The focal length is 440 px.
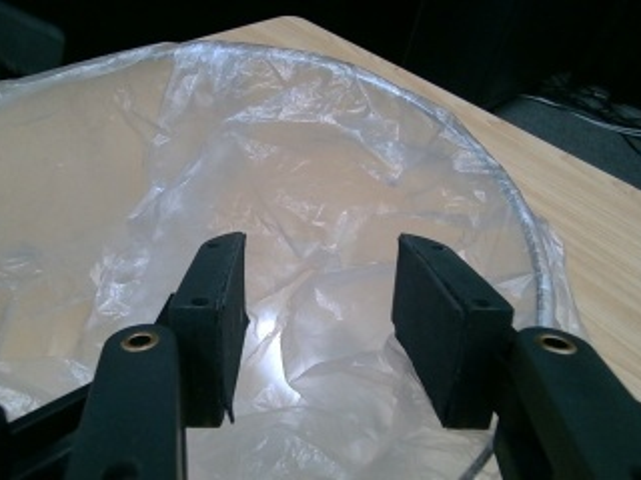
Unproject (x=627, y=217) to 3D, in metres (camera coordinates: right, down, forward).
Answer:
(0.242, -0.018, 0.364)

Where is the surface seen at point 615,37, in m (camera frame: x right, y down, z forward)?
(1.097, -0.759, 1.711)

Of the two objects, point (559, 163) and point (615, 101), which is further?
point (615, 101)

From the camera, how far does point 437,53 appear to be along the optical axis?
1389 mm

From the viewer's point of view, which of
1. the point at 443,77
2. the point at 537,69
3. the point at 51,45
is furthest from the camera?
the point at 537,69

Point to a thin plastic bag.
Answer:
(161, 201)

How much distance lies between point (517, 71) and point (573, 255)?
57.88 inches

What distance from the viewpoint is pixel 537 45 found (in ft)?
5.074

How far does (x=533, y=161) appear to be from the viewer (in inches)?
16.03

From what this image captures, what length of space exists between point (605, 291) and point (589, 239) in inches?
1.98

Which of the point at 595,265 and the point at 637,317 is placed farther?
the point at 595,265

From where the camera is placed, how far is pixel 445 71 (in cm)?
142.9

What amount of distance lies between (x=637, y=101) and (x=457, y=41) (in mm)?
909

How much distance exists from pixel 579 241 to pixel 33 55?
37.0 centimetres

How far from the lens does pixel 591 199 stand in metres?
0.376

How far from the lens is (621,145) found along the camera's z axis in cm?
164.3

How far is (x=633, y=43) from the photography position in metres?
1.686

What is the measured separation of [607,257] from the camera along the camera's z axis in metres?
0.332
